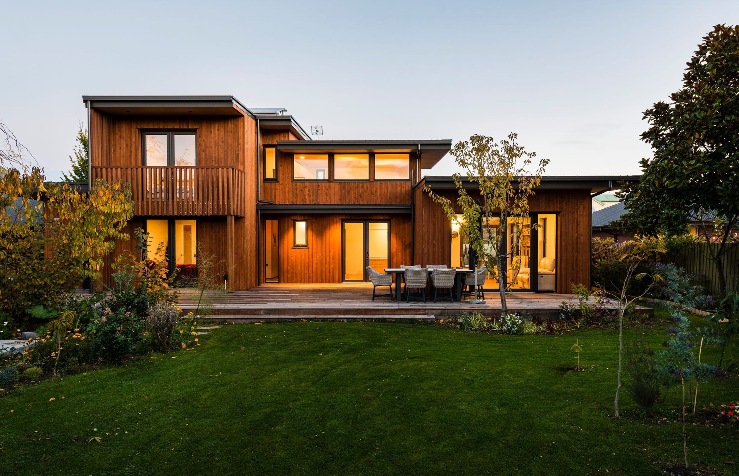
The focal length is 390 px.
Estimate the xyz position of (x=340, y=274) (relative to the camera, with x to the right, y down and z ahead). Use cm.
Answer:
(-101, 126, 1356)

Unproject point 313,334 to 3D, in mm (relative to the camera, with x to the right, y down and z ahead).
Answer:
(-1028, 1779, 7129)

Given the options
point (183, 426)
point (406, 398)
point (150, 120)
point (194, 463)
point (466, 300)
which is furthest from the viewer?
point (150, 120)

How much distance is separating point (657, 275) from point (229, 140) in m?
11.2

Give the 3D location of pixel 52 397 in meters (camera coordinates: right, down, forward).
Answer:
(-3.44, 1.74, 4.20)

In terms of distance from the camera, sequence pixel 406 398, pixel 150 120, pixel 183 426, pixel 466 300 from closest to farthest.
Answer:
pixel 183 426
pixel 406 398
pixel 466 300
pixel 150 120

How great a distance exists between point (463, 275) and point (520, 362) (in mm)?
4369

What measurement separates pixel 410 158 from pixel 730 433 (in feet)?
36.8

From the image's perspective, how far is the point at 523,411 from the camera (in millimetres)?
3840

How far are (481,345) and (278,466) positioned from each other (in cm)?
443

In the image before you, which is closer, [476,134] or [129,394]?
[129,394]

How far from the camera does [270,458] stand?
10.1 feet

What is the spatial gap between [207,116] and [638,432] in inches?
490

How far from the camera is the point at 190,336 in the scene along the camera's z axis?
22.0ft

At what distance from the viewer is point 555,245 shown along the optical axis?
35.2 feet

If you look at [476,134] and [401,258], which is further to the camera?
[401,258]

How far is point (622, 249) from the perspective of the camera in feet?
38.8

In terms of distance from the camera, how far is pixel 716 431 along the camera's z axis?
3.29m

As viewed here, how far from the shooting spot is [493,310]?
330 inches

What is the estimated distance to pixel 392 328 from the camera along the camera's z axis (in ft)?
25.2

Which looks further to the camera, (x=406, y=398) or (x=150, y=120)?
(x=150, y=120)

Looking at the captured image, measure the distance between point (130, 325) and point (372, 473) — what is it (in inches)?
173

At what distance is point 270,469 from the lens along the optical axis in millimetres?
2916
